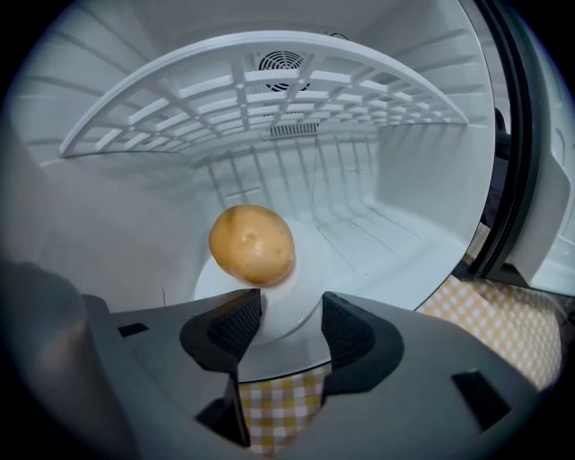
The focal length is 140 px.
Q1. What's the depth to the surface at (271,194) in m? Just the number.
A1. 0.224

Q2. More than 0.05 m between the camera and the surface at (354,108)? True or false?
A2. true

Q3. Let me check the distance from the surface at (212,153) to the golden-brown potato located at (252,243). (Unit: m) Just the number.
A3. 0.168

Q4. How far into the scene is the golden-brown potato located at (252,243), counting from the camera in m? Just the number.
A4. 0.110

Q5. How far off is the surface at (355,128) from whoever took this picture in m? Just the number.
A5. 0.201

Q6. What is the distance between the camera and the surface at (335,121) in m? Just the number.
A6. 0.169

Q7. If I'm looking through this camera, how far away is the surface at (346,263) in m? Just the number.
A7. 0.151

